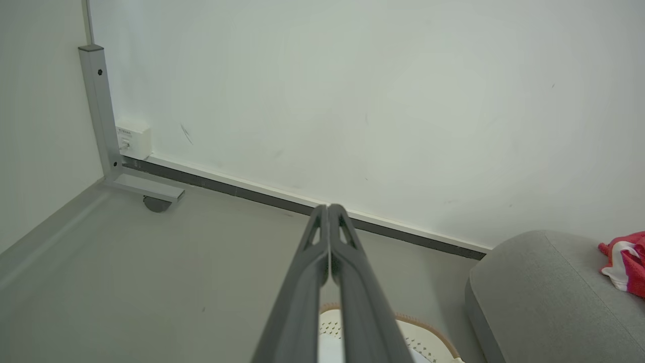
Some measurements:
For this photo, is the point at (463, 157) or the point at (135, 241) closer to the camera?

point at (135, 241)

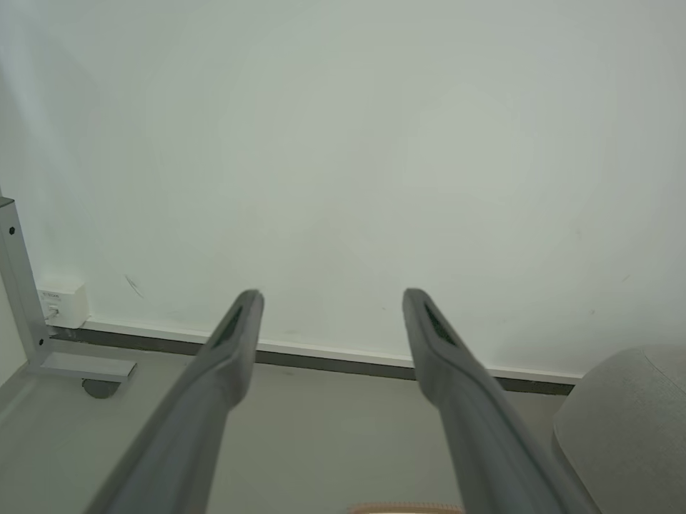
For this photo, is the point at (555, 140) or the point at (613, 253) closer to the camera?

point at (555, 140)

